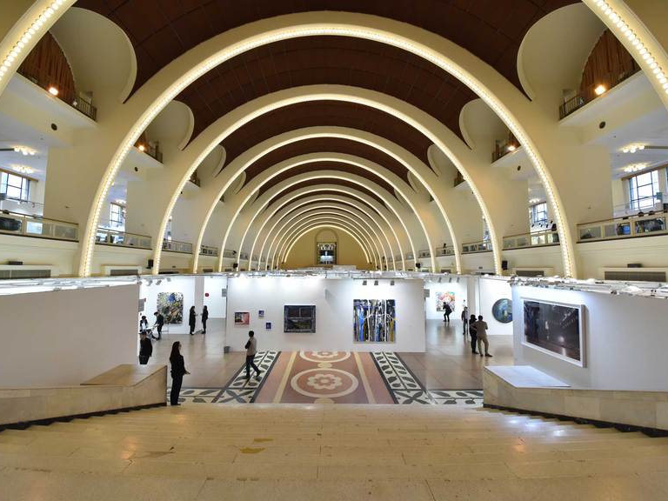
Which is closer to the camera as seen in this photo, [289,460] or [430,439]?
[289,460]

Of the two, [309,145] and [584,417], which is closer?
[584,417]

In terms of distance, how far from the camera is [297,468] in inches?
110

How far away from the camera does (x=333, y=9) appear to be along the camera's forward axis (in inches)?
543

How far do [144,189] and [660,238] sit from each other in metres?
22.3

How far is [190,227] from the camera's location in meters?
22.9

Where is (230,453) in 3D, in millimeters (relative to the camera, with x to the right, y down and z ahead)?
(-1087, 2109, 3368)

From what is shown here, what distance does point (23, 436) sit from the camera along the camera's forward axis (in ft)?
13.0

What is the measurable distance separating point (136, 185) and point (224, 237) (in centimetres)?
941

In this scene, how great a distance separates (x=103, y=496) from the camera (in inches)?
84.7

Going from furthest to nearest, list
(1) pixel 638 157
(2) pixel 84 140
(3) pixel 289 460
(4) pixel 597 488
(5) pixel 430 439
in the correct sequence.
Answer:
(1) pixel 638 157
(2) pixel 84 140
(5) pixel 430 439
(3) pixel 289 460
(4) pixel 597 488

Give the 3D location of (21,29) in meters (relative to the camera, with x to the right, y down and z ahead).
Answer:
(-7.67, -5.42, 7.76)

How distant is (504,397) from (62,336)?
32.2 ft

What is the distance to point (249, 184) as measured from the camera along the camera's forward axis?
1117 inches

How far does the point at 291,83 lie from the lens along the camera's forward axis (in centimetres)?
1871

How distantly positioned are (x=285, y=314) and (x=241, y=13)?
1241 cm

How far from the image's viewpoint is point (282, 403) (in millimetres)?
8895

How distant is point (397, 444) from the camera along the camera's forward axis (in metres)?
4.05

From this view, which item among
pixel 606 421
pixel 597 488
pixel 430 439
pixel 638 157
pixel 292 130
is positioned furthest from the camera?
pixel 292 130

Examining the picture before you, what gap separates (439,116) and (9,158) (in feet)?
81.2

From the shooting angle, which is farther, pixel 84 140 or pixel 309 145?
pixel 309 145

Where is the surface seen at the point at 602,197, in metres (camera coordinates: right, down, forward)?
(10.38, -2.05, 13.08)

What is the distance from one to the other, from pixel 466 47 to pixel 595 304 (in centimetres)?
1114
